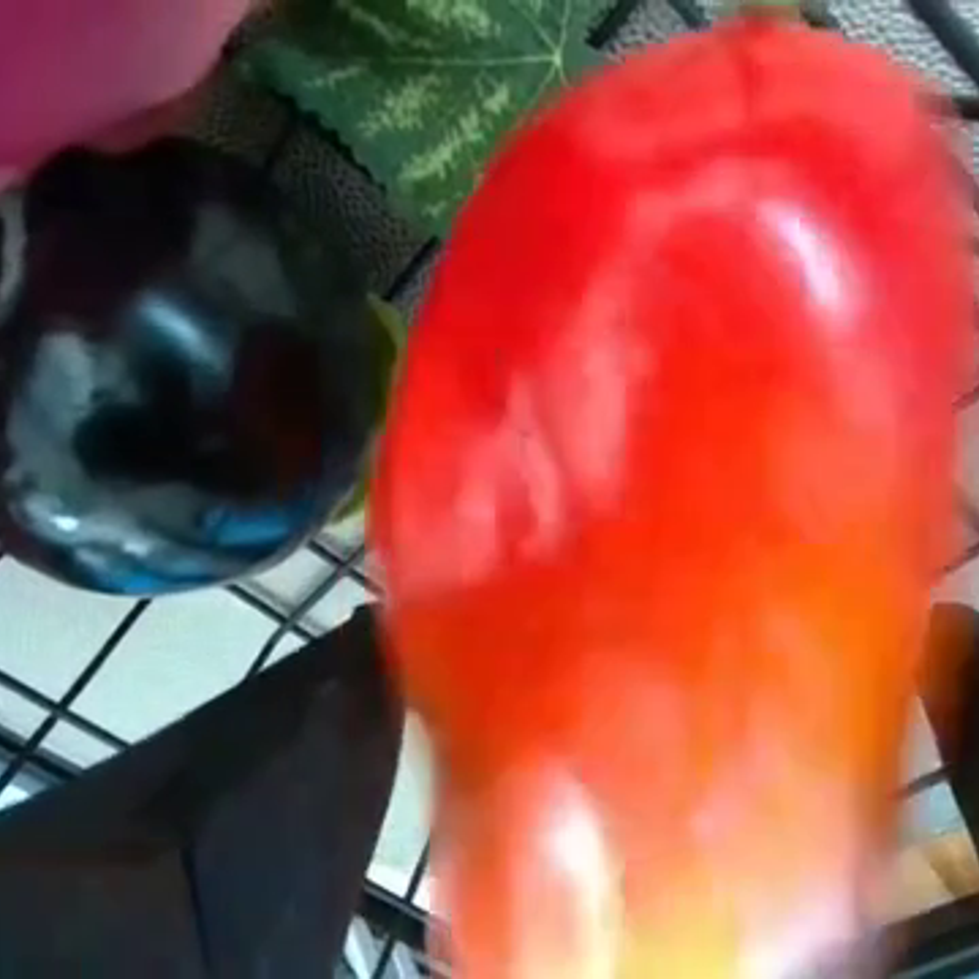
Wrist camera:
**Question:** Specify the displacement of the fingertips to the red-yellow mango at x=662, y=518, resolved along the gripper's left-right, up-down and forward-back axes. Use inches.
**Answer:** Left 0.1 in, then up 1.0 in, then back 0.8 in.

